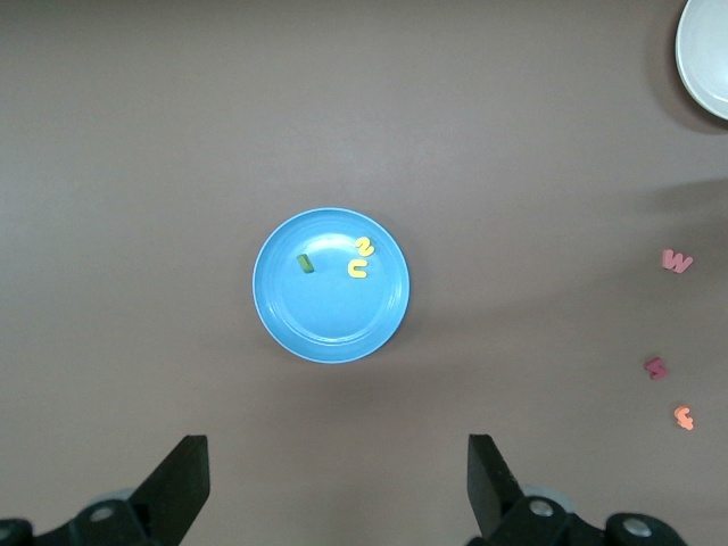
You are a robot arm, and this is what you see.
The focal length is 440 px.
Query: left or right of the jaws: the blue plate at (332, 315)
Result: Left
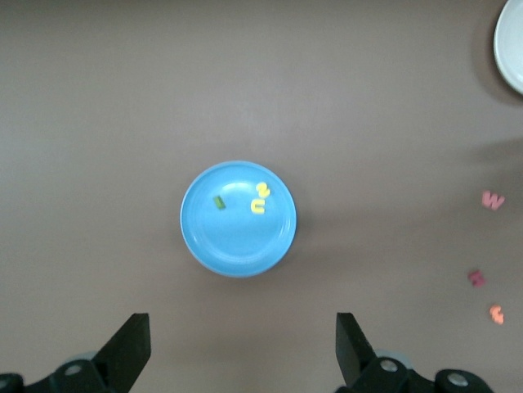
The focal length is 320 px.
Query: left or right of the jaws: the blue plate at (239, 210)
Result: Left
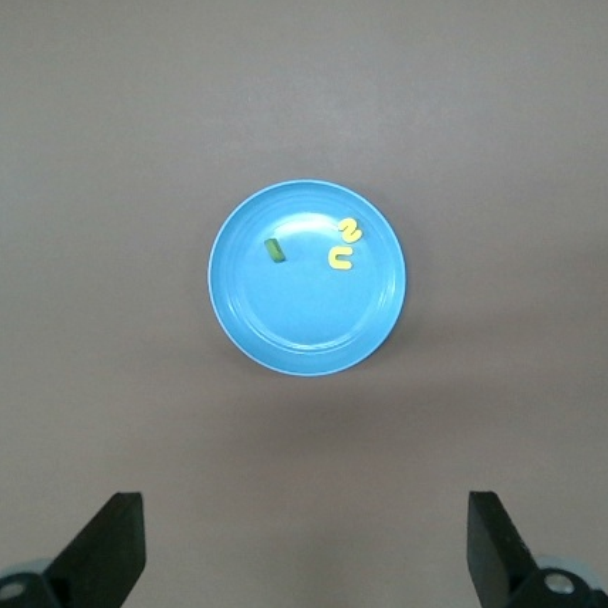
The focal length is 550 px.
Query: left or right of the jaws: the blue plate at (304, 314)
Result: Left
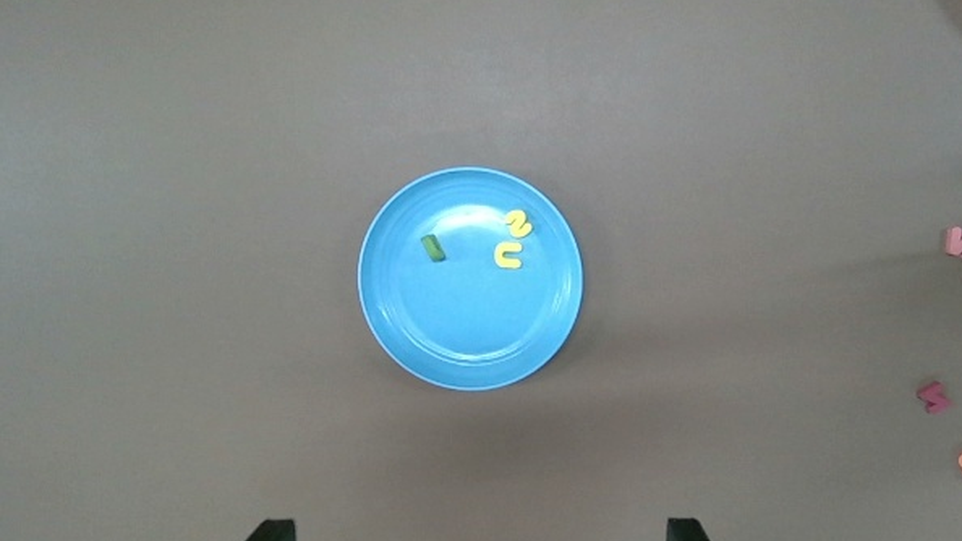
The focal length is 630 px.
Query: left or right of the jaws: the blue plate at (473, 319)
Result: Left
